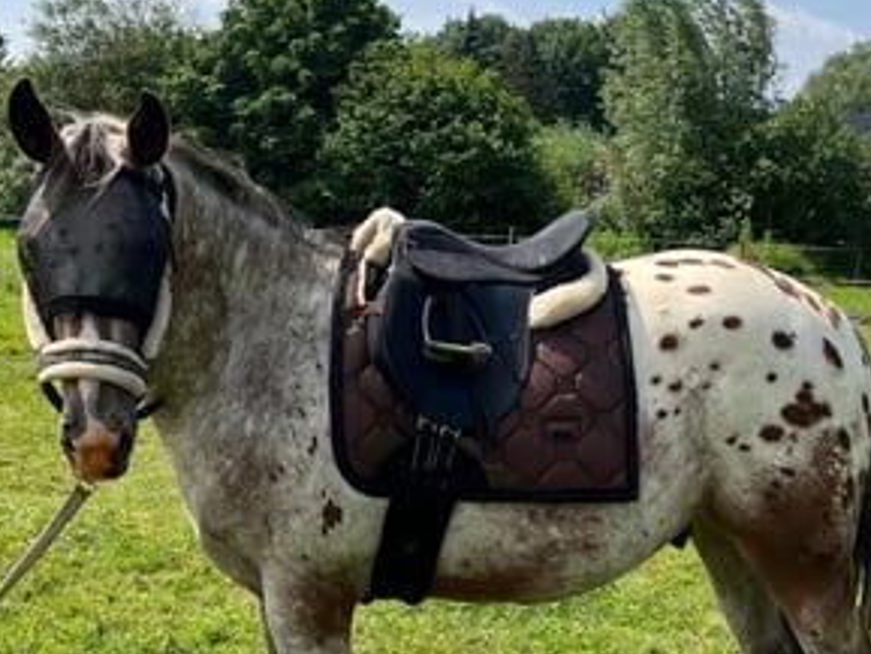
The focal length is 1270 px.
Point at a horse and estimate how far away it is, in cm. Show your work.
Location: (308, 543)
Edge pixels: (19, 263), (869, 634)
Size in the image = sqrt((869 - 19)^2 + (634 - 263)^2) = 927 px
Actual size ≈ 196.2 cm
Depth = focal length * actual size / size in the image = 1270 * 196.2 / 927 = 268.8 cm
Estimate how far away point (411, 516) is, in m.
2.642
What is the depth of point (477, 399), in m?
2.622
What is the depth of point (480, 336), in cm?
266.1
